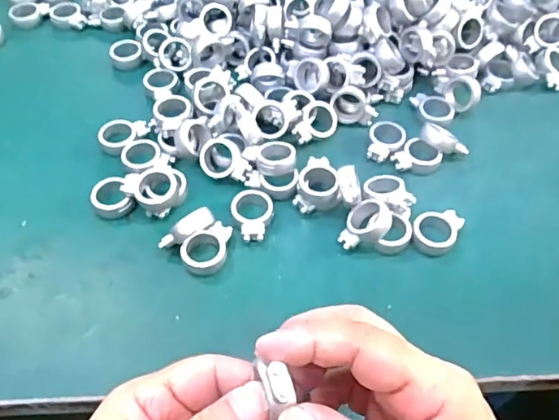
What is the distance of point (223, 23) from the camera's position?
0.423 meters

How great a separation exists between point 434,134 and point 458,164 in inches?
1.06

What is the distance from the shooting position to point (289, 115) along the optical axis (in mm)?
359

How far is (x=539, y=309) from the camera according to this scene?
0.299 metres

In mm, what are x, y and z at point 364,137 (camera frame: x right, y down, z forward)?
(60, -50, 371)

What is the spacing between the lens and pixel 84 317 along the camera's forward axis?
0.302 meters

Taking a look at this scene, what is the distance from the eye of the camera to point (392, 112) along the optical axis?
390 mm

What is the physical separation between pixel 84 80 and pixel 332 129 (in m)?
0.199

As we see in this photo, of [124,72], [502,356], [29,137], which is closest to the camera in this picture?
[502,356]

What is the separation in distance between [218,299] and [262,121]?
0.131 m

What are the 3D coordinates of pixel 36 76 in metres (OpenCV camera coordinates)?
(-0.190, -0.104, 0.418)

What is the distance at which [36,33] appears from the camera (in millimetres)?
445

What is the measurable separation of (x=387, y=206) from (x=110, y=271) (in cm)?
16.8

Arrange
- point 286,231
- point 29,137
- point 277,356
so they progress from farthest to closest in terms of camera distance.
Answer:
point 29,137
point 286,231
point 277,356

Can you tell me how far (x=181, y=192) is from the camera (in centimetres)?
33.5

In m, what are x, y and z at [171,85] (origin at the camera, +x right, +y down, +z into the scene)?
(-0.080, -0.092, 0.395)

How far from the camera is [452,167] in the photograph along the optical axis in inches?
14.09

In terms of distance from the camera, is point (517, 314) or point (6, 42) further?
point (6, 42)

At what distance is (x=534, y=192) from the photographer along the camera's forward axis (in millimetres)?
346

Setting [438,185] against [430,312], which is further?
[438,185]

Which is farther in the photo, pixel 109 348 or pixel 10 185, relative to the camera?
pixel 10 185

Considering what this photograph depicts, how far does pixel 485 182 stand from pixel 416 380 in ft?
0.642
